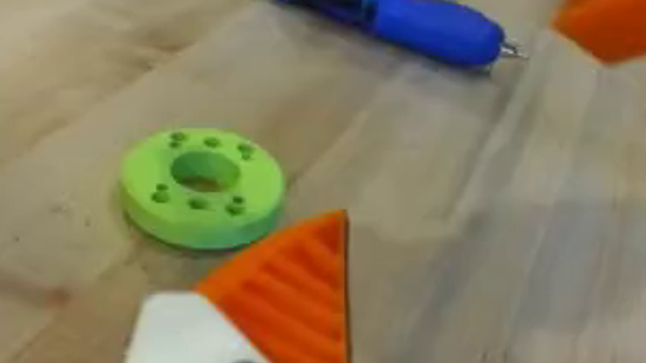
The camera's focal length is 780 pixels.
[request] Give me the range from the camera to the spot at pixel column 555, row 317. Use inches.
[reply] 16.4 inches
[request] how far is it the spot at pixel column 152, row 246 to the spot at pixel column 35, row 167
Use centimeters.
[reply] 8.9 centimeters
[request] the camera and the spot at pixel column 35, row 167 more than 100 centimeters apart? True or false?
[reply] false
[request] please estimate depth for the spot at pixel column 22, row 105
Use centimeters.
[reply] 48.1 centimeters
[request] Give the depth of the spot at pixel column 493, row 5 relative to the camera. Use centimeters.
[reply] 76.5 centimeters
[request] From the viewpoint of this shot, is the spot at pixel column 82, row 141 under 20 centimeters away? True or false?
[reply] false
